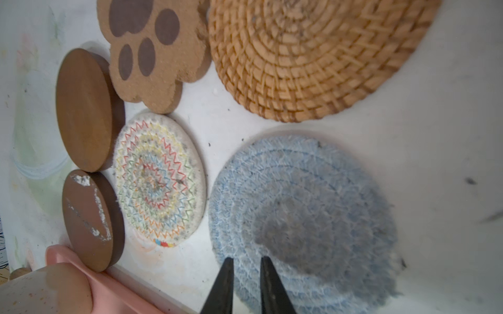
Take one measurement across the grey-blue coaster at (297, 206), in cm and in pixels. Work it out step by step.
Physical size: about 10.7 cm
Opposite edges: (209, 223), (394, 225)
Size in pixels = sqrt((394 - 209)^2 + (225 - 223)^2) = 185 px
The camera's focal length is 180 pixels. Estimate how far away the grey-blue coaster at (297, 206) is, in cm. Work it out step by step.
Distance = focal length * physical size / size in pixels = 180 * 10.7 / 185 = 10.4 cm
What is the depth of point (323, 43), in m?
0.082
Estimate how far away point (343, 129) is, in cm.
8.6
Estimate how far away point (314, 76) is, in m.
0.084
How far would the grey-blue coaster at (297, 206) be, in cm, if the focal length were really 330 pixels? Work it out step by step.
Distance = focal length * physical size / size in pixels = 330 * 10.7 / 185 = 19.1 cm
